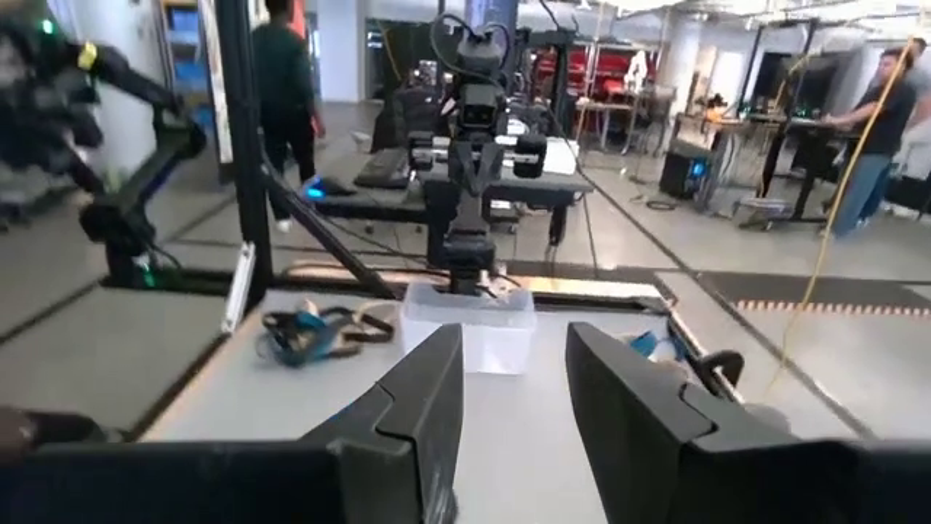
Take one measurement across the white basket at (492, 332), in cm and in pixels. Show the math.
Actual span ≈ 18.6 cm
Edges: (400, 324), (532, 333)
Span in the image = √((532 − 400)² + (333 − 324)²) = 132 px
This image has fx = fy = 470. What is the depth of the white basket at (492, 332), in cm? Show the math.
Depth = focal length × actual span ÷ span in the image = 470 × 18.6 ÷ 132 = 66.2 cm
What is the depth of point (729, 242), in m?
3.922
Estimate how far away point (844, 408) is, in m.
2.022
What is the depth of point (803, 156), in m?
4.309
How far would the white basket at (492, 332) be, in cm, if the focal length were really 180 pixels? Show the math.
Depth = focal length × actual span ÷ span in the image = 180 × 18.6 ÷ 132 = 25.4 cm
